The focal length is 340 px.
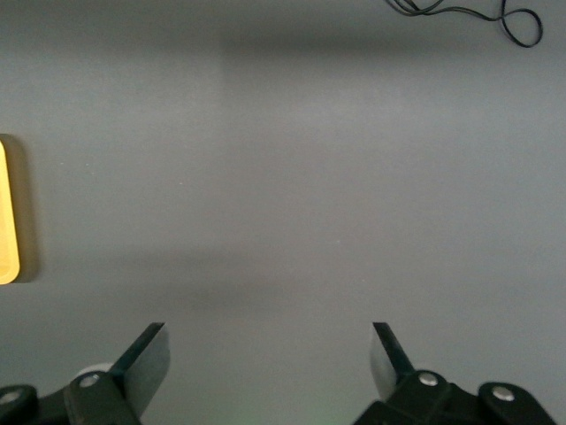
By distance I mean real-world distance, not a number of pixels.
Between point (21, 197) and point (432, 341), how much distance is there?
783mm

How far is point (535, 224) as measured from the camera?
59.9cm

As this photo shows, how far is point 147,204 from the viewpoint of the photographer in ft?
1.95

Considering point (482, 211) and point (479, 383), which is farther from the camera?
point (479, 383)

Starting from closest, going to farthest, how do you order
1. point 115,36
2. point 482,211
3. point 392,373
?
point 392,373 → point 115,36 → point 482,211

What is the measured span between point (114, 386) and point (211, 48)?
551 mm

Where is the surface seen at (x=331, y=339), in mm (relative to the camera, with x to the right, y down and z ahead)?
(86, 234, 637)

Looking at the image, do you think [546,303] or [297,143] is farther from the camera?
[546,303]

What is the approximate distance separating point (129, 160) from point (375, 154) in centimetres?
41.8

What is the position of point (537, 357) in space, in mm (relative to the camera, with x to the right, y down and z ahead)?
(477, 271, 642)

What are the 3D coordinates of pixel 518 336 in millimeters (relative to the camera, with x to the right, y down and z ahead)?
(437, 229, 635)

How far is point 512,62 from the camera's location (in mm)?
553

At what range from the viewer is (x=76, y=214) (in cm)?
59.7

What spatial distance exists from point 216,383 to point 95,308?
0.27 m

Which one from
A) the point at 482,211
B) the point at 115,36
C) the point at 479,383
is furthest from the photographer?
the point at 479,383

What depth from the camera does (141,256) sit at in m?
0.61

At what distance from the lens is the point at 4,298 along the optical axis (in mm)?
624

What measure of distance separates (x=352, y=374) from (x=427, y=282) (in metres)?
0.23

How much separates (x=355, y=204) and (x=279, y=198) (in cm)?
13.4

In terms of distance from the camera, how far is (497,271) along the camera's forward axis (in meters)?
0.61

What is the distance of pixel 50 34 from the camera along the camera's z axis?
0.55 meters

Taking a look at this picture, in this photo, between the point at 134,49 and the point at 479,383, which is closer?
the point at 134,49

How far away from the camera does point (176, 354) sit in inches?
25.29
